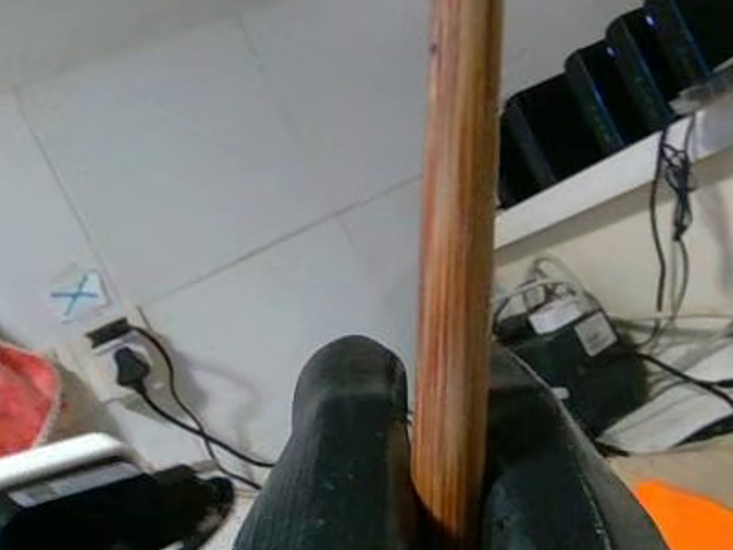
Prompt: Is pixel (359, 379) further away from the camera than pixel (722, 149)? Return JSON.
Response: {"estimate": false}

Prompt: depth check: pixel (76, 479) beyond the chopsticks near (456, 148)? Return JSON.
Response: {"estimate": true}

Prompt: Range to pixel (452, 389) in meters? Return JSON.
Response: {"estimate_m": 0.064}

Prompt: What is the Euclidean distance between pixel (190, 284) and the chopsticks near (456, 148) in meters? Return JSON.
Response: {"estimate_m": 0.882}

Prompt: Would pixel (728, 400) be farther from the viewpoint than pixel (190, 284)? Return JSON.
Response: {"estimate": false}

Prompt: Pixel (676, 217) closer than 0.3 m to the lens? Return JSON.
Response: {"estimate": false}

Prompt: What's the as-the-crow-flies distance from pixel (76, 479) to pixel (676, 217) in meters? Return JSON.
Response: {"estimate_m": 0.621}

